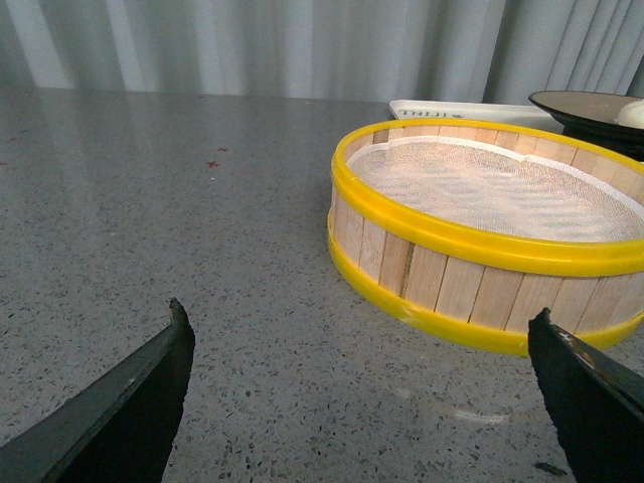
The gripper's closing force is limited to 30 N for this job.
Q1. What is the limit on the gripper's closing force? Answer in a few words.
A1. 30 N

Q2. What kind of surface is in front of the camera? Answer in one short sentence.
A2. It is a dark grey, speckled surface with a white panelled wall behind it.

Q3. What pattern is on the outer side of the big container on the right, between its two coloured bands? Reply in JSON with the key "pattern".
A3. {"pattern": "vertical wooden slats"}

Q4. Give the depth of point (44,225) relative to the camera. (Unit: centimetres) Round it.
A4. Roughly 30cm.

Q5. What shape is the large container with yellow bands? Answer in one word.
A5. Oval

